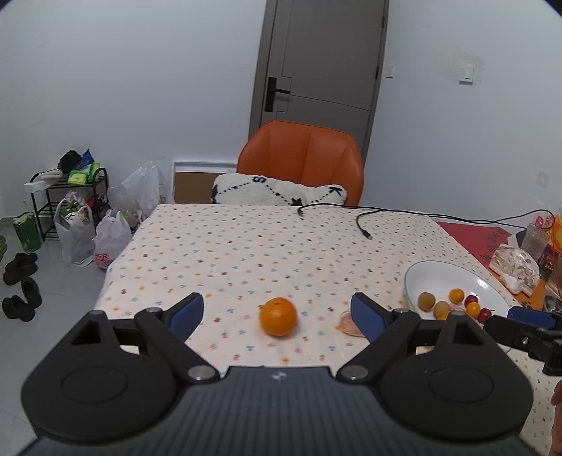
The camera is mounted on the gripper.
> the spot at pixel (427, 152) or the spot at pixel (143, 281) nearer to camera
spot at pixel (143, 281)
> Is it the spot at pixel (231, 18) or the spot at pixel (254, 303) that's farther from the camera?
spot at pixel (231, 18)
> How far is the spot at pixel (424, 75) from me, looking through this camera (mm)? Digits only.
1136
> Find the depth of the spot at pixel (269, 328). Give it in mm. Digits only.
262
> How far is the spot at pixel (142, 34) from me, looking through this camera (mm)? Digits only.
1144
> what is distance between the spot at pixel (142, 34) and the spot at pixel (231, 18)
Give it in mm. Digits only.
595
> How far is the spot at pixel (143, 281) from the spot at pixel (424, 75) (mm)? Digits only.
1641
